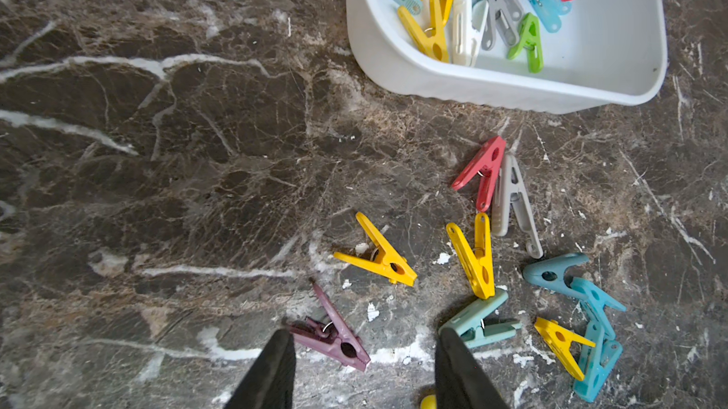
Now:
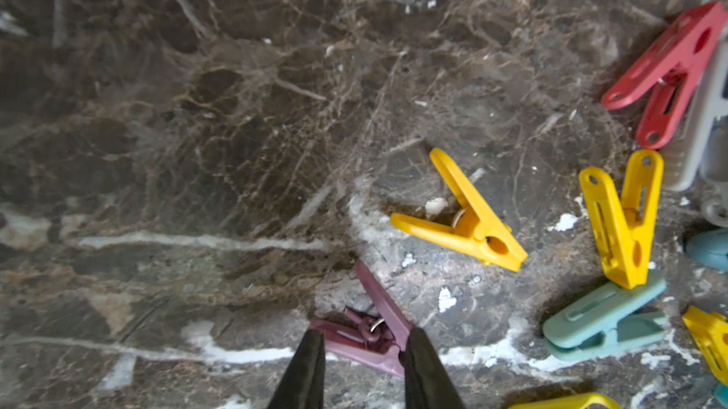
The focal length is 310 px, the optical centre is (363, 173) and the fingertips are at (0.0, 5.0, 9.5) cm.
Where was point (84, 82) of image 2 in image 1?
[164, 178]
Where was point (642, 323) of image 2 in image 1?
[504, 327]
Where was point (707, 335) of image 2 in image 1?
[547, 334]
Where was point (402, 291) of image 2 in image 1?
[343, 304]
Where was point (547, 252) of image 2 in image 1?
[434, 278]
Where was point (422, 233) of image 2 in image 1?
[350, 260]
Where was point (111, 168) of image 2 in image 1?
[170, 225]
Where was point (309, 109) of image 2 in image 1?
[286, 191]
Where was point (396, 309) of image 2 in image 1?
[339, 316]
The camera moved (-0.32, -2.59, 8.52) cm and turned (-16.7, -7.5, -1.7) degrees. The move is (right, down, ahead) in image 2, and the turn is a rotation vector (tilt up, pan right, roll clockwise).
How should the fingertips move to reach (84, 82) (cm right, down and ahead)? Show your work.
In image 1: (164, 178)
Lens distortion: small
Without the rotation = (164, 178) rotated by (16.7, 7.5, 1.7) degrees = (212, 83)
Shift in x = 212 - 84 = 128 px
Pixels from centre = 212 - 363 = -151 px
Depth = (focal length × move right - pixels from centre × move ahead) / shift = (310 × (-0.32) - (-151) × 8.52) / 128 = (-99.2 - (-1286.52)) / 128 = 1187.32 / 128 = 9.3 cm
Right of the camera = (x - centre x) × depth / focal length = (84 - 363) × 9.3 / 310 = -8.4 cm
Down from the camera = (y - centre y) × depth / focal length = (82 - 173) × 9.3 / 310 = -2.7 cm
Offset = (right, down, depth) - fingertips = (-8.4, -2.7, 9.3) - (0.0, 5.0, 9.5) = (-8.4, -7.7, -0.2) cm
Between the fingers? no
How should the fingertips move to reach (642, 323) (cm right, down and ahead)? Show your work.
In image 1: (504, 327)
Lens distortion: small
Without the rotation = (504, 327) rotated by (16.7, 7.5, 1.7) degrees = (536, 237)
Shift in x = 536 - 642 = -106 px
Pixels from centre = 536 - 363 = 173 px
Depth = (focal length × move right - pixels from centre × move ahead) / shift = (310 × (-0.32) - 173 × 8.52) / (-106) = (-99.2 - 1473.96) / (-106) = -1573.16 / (-106) = 14.8 cm
Right of the camera ≈ 13.4 cm
Down from the camera ≈ 6.8 cm
Offset = (right, down, depth) - fingertips = (13.4, 6.8, 14.8) - (0.0, 5.0, 9.5) = (13.4, 1.8, 5.3) cm
Between the fingers? no
